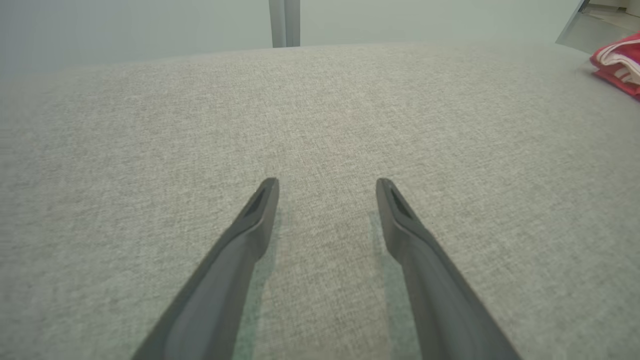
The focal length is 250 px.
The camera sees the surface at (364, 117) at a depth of 17 centimeters.
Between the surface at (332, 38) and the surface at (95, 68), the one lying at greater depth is the surface at (332, 38).
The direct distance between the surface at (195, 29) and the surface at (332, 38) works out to 31 centimeters.
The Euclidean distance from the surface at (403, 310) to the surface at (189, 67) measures 25 centimeters.
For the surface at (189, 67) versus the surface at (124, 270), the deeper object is the surface at (189, 67).
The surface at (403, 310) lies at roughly 9 centimeters from the camera.
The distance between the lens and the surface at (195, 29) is 48 centimeters.
